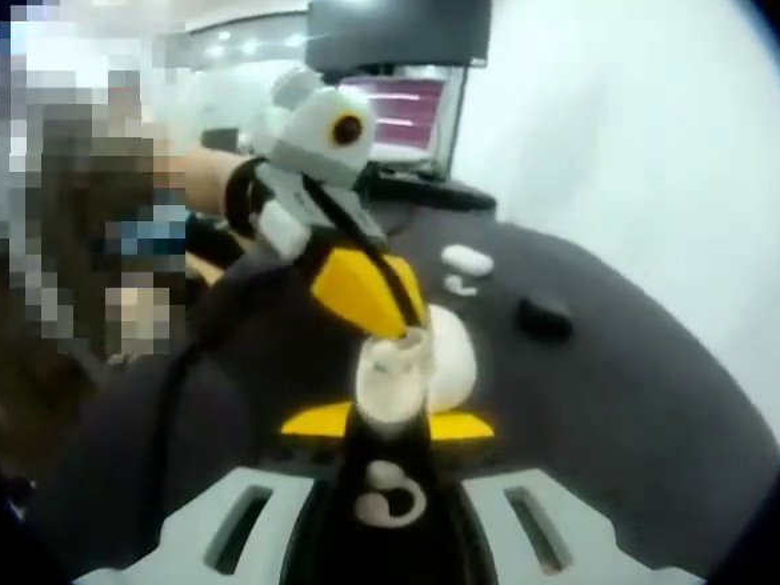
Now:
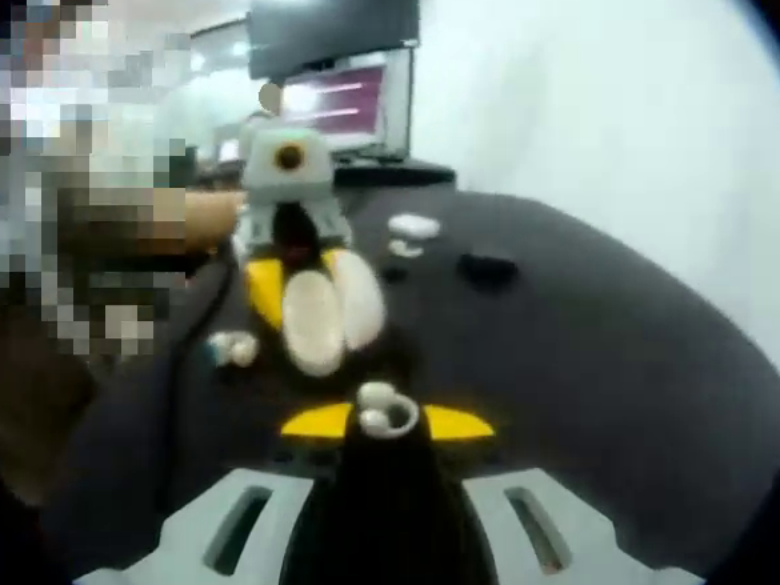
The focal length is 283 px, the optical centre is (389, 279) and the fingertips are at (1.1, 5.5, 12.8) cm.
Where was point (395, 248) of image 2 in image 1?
[450, 284]
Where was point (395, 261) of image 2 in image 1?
[448, 298]
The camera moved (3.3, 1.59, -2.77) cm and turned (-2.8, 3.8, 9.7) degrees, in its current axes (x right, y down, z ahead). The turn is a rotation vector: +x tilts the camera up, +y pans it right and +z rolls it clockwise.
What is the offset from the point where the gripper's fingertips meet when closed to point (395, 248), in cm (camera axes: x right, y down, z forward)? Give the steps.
In image 1: (450, 284)
Lens distortion: small
With the camera's turn undone = (450, 284) rotated by (2.8, -3.8, -9.7) degrees = (430, 262)
Parallax in x = 430 - 395 = 35 px
Pixels from centre = 430 - 389 = 41 px
Depth = (focal length · move right - pixels from centre · move ahead) / parallax = (283 · 3.3 - 41 · (-2.77)) / 35 = (933.9 - (-113.57)) / 35 = 1047.47 / 35 = 29.9 cm
Right of the camera = (x - centre x) · depth / focal length = (395 - 389) · 29.9 / 283 = 0.6 cm
Down from the camera = (y - centre y) · depth / focal length = (248 - 279) · 29.9 / 283 = -3.3 cm
Offset = (right, down, depth) - fingertips = (0.6, -3.3, 29.9) - (1.1, 5.5, 12.8) = (-0.5, -8.8, 17.1) cm
Between the fingers? no
